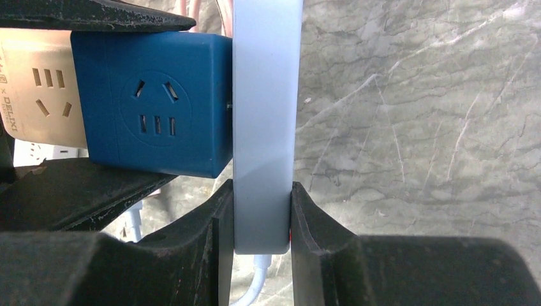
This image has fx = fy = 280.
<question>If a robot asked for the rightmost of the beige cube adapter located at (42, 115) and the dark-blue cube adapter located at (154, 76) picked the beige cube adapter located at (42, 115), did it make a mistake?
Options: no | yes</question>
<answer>yes</answer>
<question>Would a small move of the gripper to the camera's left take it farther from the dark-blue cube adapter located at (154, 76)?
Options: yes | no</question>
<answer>no</answer>
